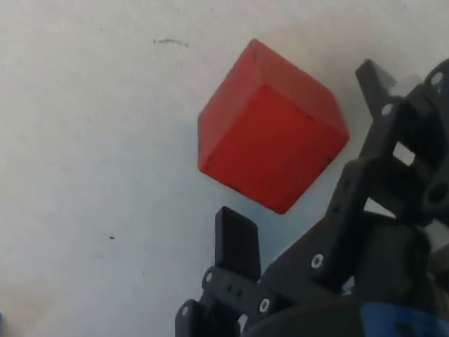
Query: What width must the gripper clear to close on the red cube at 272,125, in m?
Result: Maybe 0.064m.
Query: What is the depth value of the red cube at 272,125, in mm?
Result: Estimated at 228mm.
